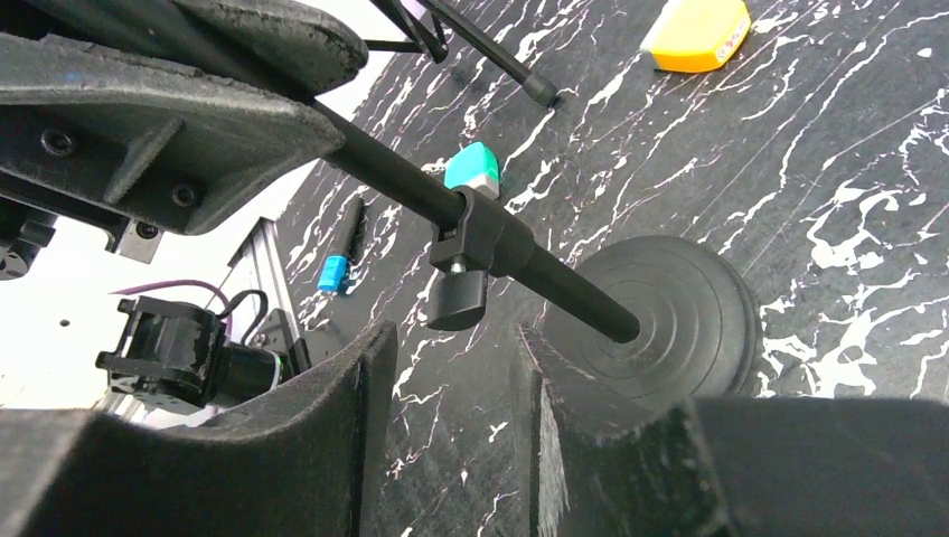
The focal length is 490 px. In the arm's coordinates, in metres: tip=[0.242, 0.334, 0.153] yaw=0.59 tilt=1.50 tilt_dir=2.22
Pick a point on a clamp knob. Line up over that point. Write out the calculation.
Clamp knob: at (458, 300)
Going straight down, the gripper lands at: (449, 330)
Error right in the picture ≈ 0.009 m
Error up in the picture ≈ 0.005 m
Picture right, in the arm's axes = (cos(yaw), sin(yaw)) = (cos(0.59), sin(0.59)) = (0.831, 0.556)
Picture up, in the arm's axes = (-sin(yaw), cos(yaw)) = (-0.556, 0.831)
Move = error right × picture right + error up × picture up = 0.009 × (0.831, 0.556) + 0.005 × (-0.556, 0.831) = (0.005, 0.009) m
Goal = tip + move = (0.242, 0.334) + (0.005, 0.009) = (0.247, 0.343) m
Length of the move = √(0.005² + 0.009²) = 0.010 m
Lined up already (within 0.02 m)? 0.010 < 0.02, so yes
